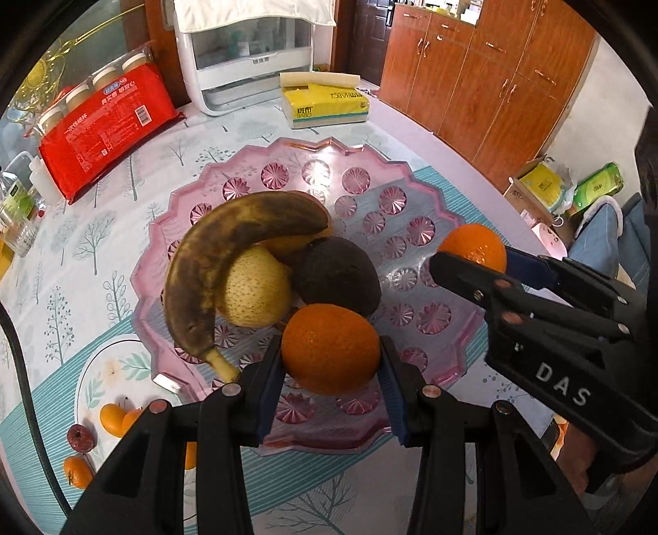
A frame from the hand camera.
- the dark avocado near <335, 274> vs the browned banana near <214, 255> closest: the browned banana
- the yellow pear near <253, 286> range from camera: 15.6 cm
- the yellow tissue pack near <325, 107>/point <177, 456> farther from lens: the yellow tissue pack near <325, 107>
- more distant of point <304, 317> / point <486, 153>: point <486, 153>
